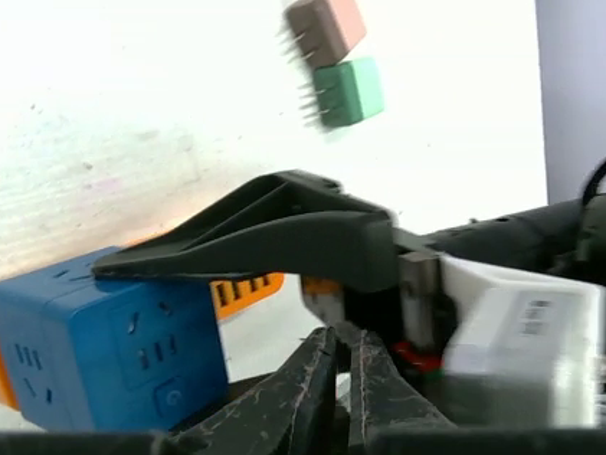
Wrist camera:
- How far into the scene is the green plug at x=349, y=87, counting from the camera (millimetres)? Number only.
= 378
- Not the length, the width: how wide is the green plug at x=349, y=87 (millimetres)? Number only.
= 46
